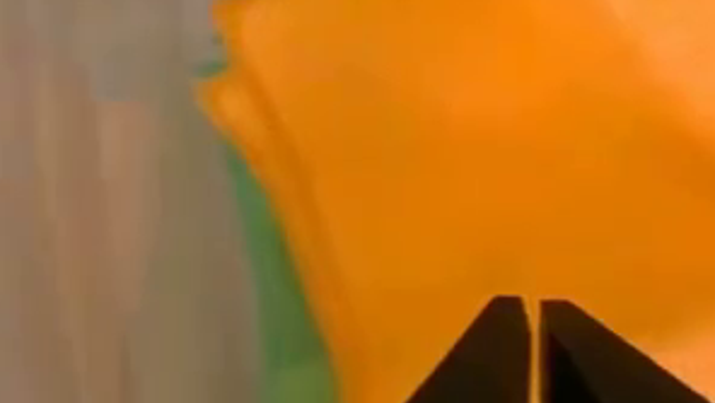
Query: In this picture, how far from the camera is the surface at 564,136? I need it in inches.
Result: Estimated at 7.1 in.
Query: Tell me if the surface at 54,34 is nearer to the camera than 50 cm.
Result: Yes.
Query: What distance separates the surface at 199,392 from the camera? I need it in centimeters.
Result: It's 23.2 cm away.
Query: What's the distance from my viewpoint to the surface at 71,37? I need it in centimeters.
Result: Looks like 26.1 cm.
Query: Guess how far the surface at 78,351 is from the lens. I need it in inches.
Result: Estimated at 9.5 in.
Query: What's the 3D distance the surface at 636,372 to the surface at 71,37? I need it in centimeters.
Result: Estimated: 22.7 cm.
